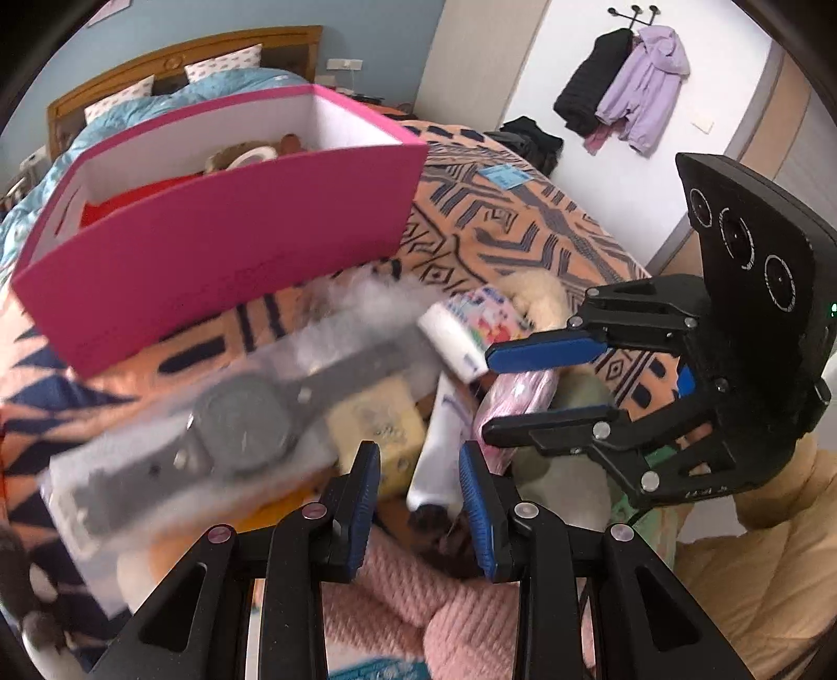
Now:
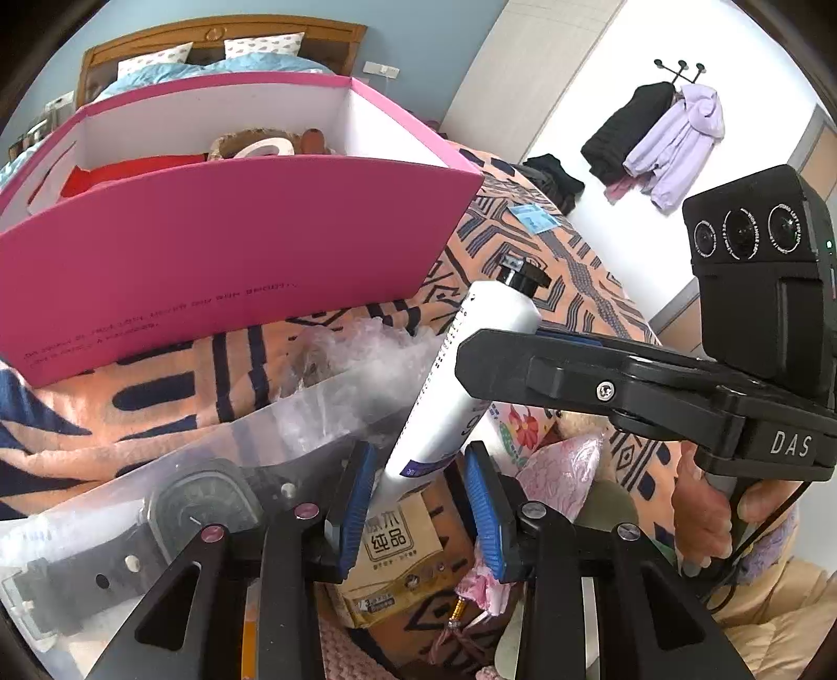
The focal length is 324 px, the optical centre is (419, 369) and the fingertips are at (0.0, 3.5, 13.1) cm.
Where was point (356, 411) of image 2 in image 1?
[356, 336]
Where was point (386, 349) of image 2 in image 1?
[376, 290]
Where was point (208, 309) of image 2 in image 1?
[227, 288]
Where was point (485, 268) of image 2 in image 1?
[458, 223]
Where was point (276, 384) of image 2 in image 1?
[291, 328]
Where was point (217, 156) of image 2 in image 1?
[212, 171]
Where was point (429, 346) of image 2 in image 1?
[413, 287]
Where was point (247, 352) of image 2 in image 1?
[264, 312]
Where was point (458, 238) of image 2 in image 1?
[431, 203]
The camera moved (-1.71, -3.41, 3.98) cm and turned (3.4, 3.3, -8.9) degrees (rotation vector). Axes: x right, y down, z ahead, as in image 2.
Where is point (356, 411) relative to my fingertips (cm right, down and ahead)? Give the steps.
In image 1: (356, 336)
Lens distortion: small
Corrected for the turn = (356, 336) rotated by (-3.4, -3.3, 8.9) degrees = (341, 344)
Disparity in y = 344 − 411 = -67 px
Pixels from centre = 344 − 369 = -25 px
Depth = (focal length × move down − pixels from centre × move ahead) ÷ disparity = (324 × (-3.41) − (-25) × 3.98) ÷ (-67) = (-1104.84 − (-99.5)) ÷ (-67) = -1005.34 ÷ (-67) = 15.0 cm
Right of the camera = (x − centre x) × depth ÷ focal length = (356 − 419) × 15.0 ÷ 324 = -2.9 cm
Down from the camera = (y − centre y) × depth ÷ focal length = (411 − 369) × 15.0 ÷ 324 = 1.9 cm
From the fingertips = (right, down, depth) − fingertips = (-2.9, 1.9, 15.0) − (0.0, 3.5, 13.1) = (-2.9, -1.6, 1.9) cm
If I closed now, would that point be between the fingertips? no
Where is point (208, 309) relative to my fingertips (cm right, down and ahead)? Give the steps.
In image 1: (227, 288)
Lens distortion: too large to triangulate
Estimated depth ≈ 14.3 cm
Right of the camera ≈ -11.2 cm
Down from the camera ≈ -3.1 cm
From the fingertips = (right, down, depth) − fingertips = (-11.2, -3.1, 14.3) − (0.0, 3.5, 13.1) = (-11.2, -6.6, 1.2) cm
If I closed now, would that point be between the fingertips? no
